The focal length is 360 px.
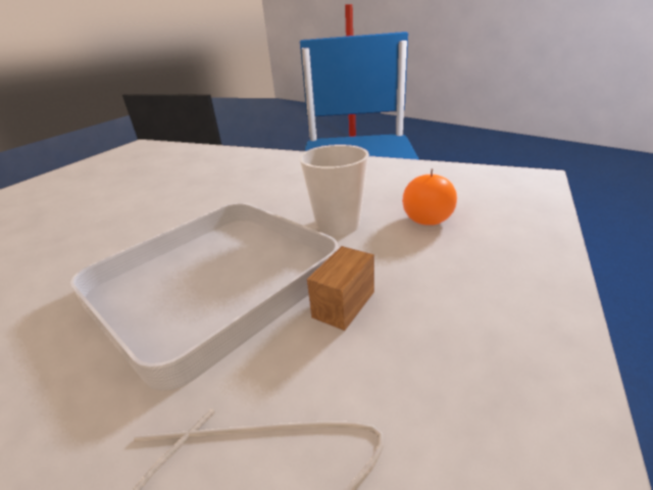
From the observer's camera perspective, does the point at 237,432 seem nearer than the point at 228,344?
Yes

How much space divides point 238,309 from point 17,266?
1.083 feet

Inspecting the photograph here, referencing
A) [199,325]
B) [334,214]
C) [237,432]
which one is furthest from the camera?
[334,214]

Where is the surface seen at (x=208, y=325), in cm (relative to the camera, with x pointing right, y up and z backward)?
(-11.3, -7.7, -34.6)

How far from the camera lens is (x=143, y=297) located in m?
0.39

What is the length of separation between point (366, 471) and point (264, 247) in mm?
291

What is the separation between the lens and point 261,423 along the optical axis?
0.26m

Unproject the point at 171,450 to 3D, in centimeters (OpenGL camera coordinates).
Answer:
(-10.5, -13.9, -24.4)

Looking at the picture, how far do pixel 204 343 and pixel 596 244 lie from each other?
5.932 feet

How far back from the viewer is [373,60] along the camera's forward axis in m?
1.43

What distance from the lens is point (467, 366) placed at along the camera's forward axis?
0.29 metres

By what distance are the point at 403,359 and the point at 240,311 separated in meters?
0.16

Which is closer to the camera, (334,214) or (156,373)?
(156,373)

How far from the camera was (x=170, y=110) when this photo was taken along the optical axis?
7.952 feet

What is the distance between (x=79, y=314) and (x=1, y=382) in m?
0.08

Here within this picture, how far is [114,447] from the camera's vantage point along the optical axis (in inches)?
9.93

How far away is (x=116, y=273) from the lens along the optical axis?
16.75 inches

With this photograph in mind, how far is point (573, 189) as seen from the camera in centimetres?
203.9

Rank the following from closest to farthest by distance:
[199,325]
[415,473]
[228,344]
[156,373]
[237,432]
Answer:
1. [415,473]
2. [237,432]
3. [156,373]
4. [228,344]
5. [199,325]

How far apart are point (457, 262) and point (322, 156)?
0.22 meters

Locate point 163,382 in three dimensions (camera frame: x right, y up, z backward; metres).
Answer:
(-0.129, -0.108, -0.284)

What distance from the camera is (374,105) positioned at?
1.52m

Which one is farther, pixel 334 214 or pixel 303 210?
pixel 303 210
